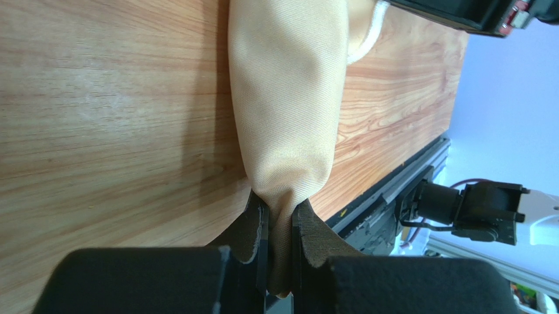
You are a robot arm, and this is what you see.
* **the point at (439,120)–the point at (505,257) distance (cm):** 43.7
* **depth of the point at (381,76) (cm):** 27.4
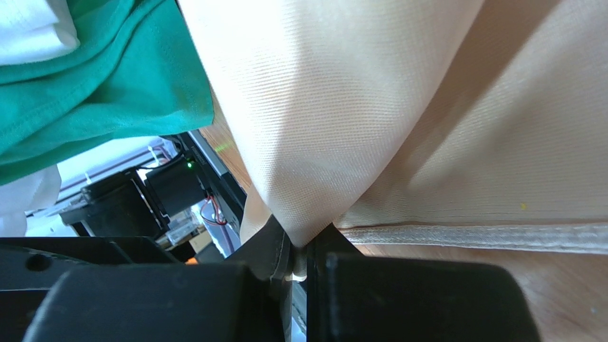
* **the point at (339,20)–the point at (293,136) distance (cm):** 3.1
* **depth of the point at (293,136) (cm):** 8.4
